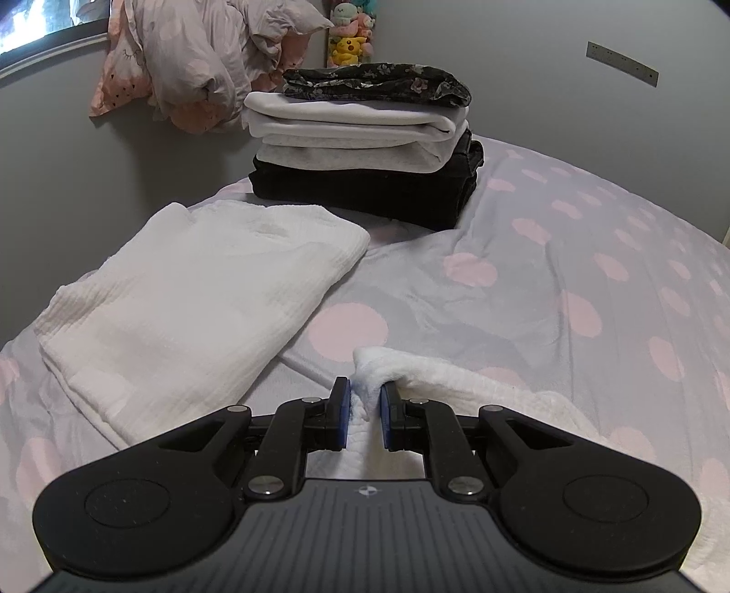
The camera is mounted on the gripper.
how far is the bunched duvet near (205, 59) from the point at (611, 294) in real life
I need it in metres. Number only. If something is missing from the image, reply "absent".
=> 1.058
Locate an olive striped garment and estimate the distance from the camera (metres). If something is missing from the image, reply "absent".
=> absent
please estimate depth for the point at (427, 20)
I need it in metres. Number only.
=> 1.307
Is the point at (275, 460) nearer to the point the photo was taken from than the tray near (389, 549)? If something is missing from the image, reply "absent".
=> absent
